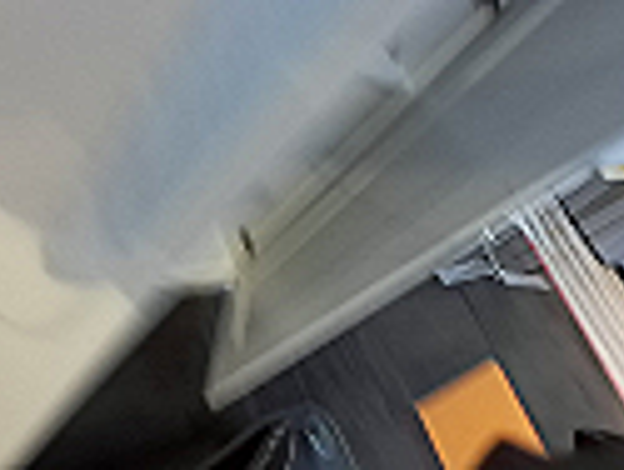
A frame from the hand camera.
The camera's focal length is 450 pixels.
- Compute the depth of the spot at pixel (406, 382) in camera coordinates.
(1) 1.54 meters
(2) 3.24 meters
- 1
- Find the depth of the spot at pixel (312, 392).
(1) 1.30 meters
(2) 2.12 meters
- 1
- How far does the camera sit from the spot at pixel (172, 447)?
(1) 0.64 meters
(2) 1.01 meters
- 2
